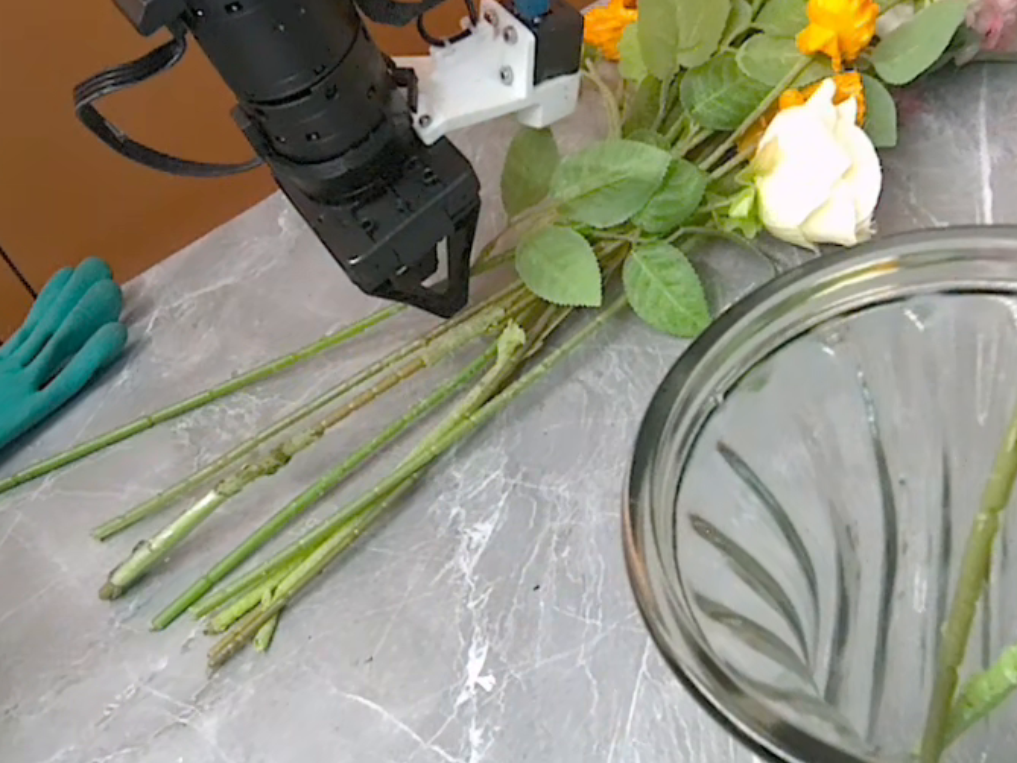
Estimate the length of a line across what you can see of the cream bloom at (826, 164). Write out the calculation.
Actual size ≈ 5.7 cm
Edges: (753, 176), (876, 156)
Size in the image = √((876 - 753)² + (176 - 156)²) = 125 px
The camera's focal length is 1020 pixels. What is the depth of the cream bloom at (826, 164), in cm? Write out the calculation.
Depth = focal length × actual size / size in the image = 1020 × 5.7 / 125 = 46.5 cm
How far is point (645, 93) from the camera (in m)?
0.57
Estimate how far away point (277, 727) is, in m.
0.41
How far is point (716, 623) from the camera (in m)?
0.15
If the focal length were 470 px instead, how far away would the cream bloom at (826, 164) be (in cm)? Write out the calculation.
Depth = focal length × actual size / size in the image = 470 × 5.7 / 125 = 21.4 cm
